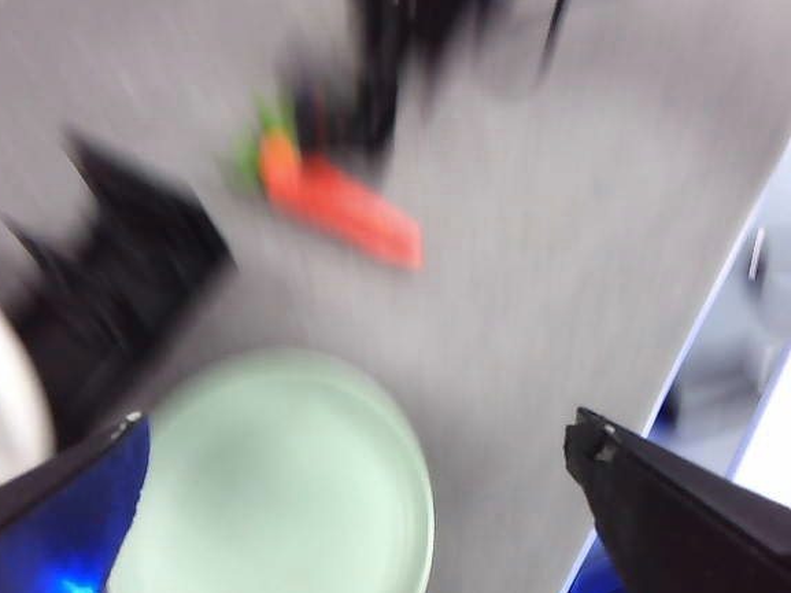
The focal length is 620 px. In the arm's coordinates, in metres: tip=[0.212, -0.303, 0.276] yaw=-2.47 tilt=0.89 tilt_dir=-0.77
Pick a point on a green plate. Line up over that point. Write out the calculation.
Green plate: pixel (277, 497)
Spot straight below the gripper: (439, 579)
Offset right in the picture: about -0.097 m
Offset up in the picture: about 0.048 m
Picture right, in the arm's axes = (cos(yaw), sin(yaw)) = (cos(-2.47), sin(-2.47)) = (-0.783, -0.622)
Picture up, in the arm's axes = (-sin(yaw), cos(yaw)) = (0.622, -0.783)
Move = offset right * picture right + offset up * picture up = -0.097 * (-0.783, -0.622) + 0.048 * (0.622, -0.783) = (0.106, 0.023) m
Goal = tip + move = (0.212, -0.303) + (0.106, 0.023) = (0.318, -0.280) m
Length of the move = sqrt(0.106^2 + 0.023^2) = 0.108 m
Lined up to begin with (within 0.02 m)? 0.108 >= 0.02, so no
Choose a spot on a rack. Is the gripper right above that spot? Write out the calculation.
Rack: pixel (121, 279)
Spot straight below the gripper: (439, 579)
Offset right in the picture: about -0.215 m
Offset up in the picture: about 0.203 m
Picture right, in the arm's axes = (cos(yaw), sin(yaw)) = (cos(-2.47), sin(-2.47)) = (-0.783, -0.622)
Picture up, in the arm's axes = (-sin(yaw), cos(yaw)) = (0.622, -0.783)
Move = offset right * picture right + offset up * picture up = -0.215 * (-0.783, -0.622) + 0.203 * (0.622, -0.783) = (0.295, -0.025) m
Goal = tip + move = (0.212, -0.303) + (0.295, -0.025) = (0.507, -0.328) m
Length of the move = sqrt(0.295^2 + (-0.025)^2) = 0.296 m
Lined up (within 0.02 m)? 0.296 >= 0.02, so no
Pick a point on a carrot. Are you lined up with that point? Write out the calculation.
Carrot: pixel (340, 213)
Spot straight below the gripper: (439, 579)
Offset right in the picture: about -0.053 m
Offset up in the picture: about 0.248 m
Picture right, in the arm's axes = (cos(yaw), sin(yaw)) = (cos(-2.47), sin(-2.47)) = (-0.783, -0.622)
Picture up, in the arm's axes = (-sin(yaw), cos(yaw)) = (0.622, -0.783)
Move = offset right * picture right + offset up * picture up = -0.053 * (-0.783, -0.622) + 0.248 * (0.622, -0.783) = (0.196, -0.161) m
Goal = tip + move = (0.212, -0.303) + (0.196, -0.161) = (0.408, -0.464) m
Length of the move = sqrt(0.196^2 + (-0.161)^2) = 0.254 m
Lined up (within 0.02 m)? 0.254 >= 0.02, so no
